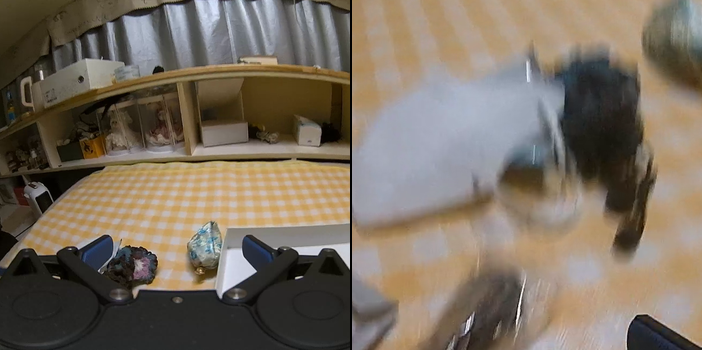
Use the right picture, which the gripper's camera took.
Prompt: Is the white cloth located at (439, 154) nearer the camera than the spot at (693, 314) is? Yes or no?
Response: no

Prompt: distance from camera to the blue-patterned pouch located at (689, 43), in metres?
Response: 0.351 metres

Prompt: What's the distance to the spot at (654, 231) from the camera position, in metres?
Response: 0.272 metres

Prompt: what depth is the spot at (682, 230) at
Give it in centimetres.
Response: 27.3 centimetres

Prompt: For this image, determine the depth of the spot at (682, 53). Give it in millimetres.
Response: 358 millimetres

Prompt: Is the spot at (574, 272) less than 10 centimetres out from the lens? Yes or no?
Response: no

